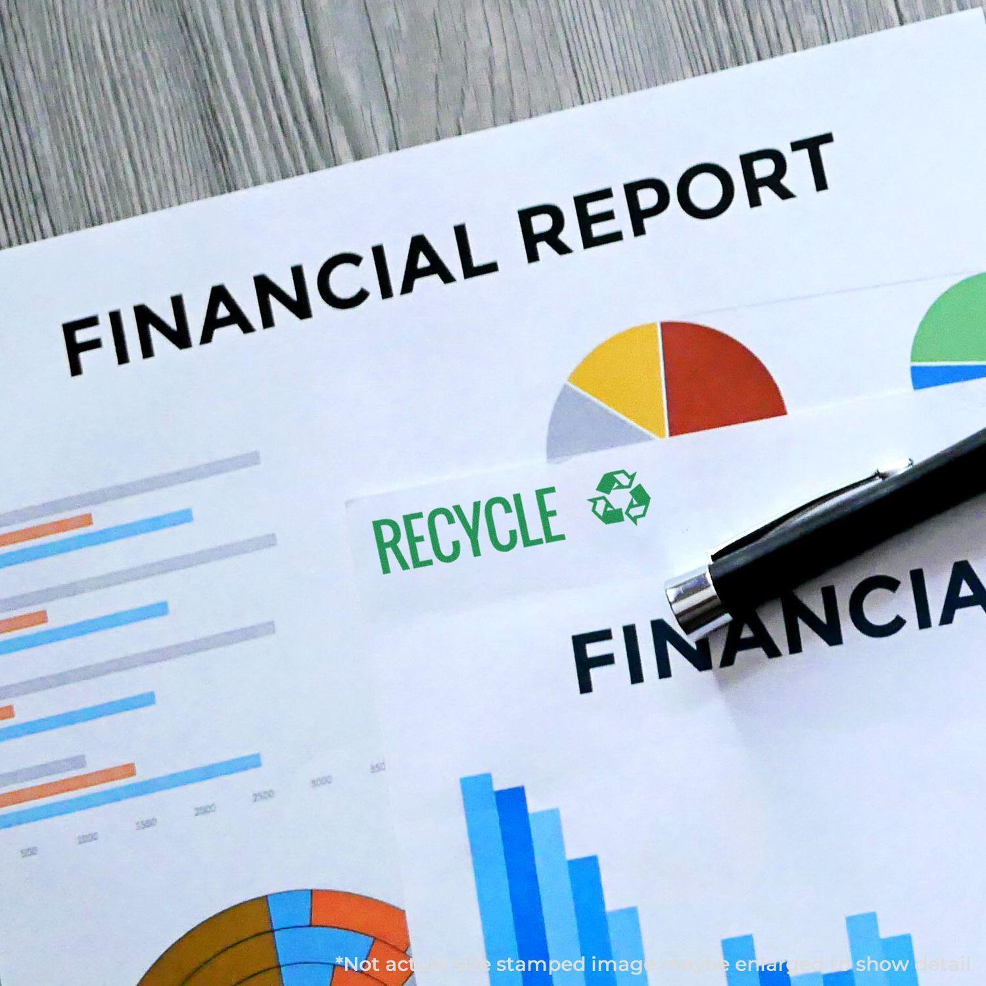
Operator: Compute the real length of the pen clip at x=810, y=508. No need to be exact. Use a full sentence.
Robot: Taking its longest dimension, the pen clip at x=810, y=508 measures about 4 cm.
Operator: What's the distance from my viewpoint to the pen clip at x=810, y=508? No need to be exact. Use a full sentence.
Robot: The distance between the camera and the pen clip at x=810, y=508 comes out to 26 cm.
